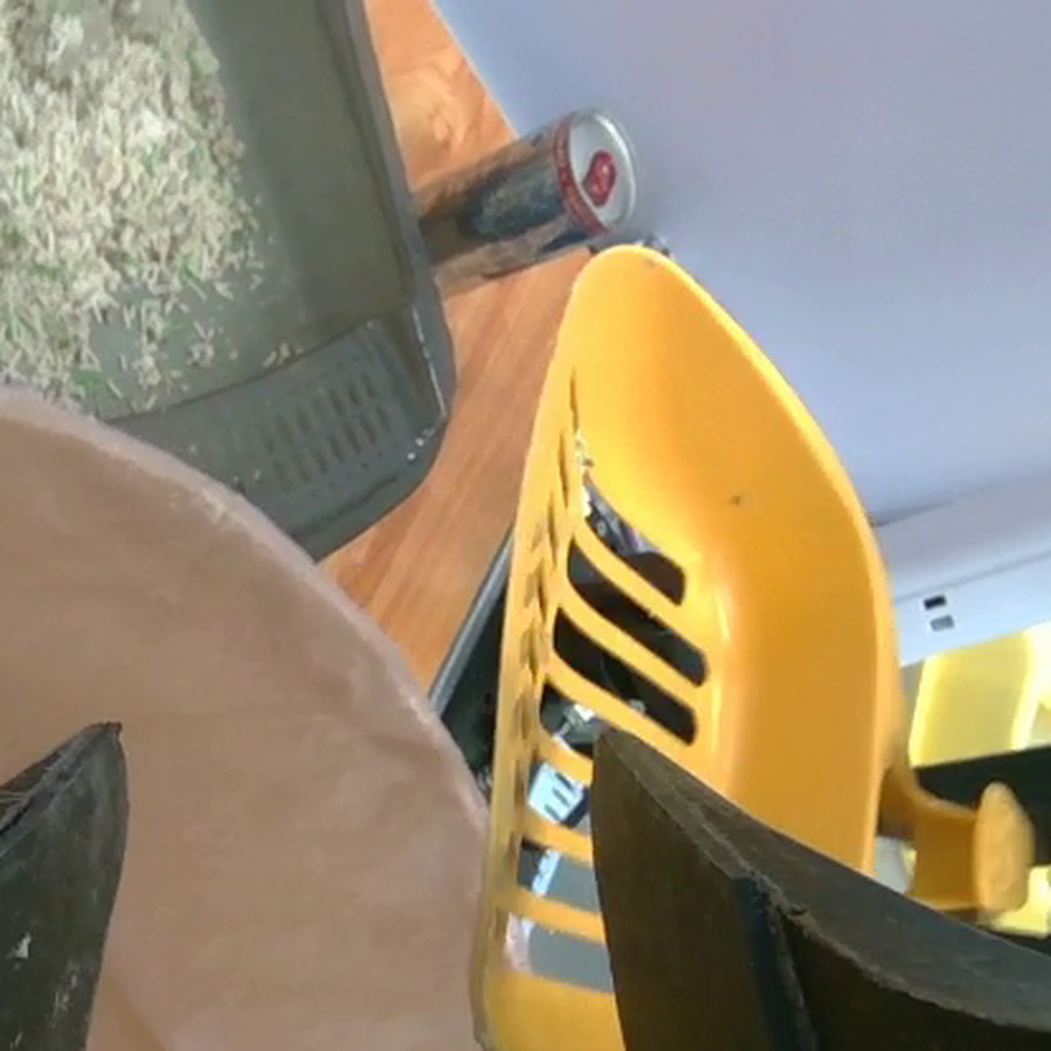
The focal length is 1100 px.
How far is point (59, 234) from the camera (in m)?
0.422
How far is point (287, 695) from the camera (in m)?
0.201
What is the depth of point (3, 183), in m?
0.405
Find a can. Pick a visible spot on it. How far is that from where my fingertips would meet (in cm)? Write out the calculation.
Where the fingertips would meet: at (356, 746), depth ≈ 14.9 cm
Can: at (545, 201), depth ≈ 45.5 cm
Forward = object depth − fingertip depth = 45.5 − 14.9 = 30.6 cm
Right of the fingertips ≈ 7.6 cm
Down from the fingertips ≈ -19.1 cm
Total distance = √(forward² + right² + down²) = √(30.6² + 7.6² + (-19.1)²) = 36.9 cm
